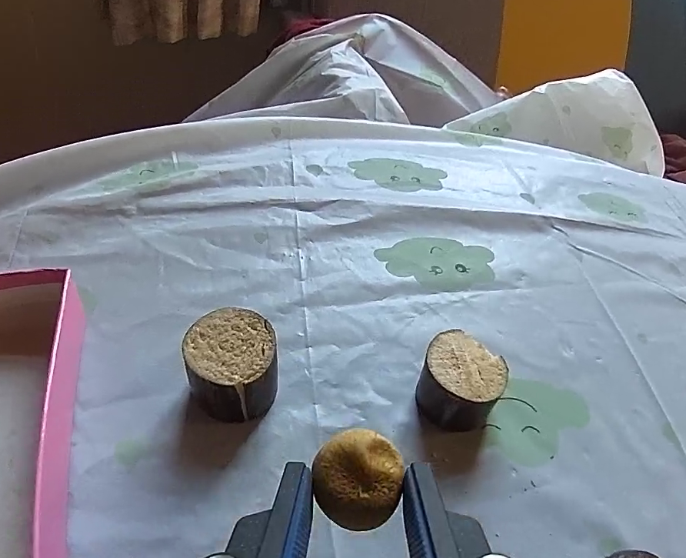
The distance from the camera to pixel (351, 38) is 61.8 cm.
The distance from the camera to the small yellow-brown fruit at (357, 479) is 10.8 cm.
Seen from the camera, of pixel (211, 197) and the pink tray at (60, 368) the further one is pixel (211, 197).
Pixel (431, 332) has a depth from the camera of 21.2 cm.
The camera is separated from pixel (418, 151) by 35.5 cm.
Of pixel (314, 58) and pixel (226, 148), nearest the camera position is pixel (226, 148).
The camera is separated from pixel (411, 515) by 9.5 cm.
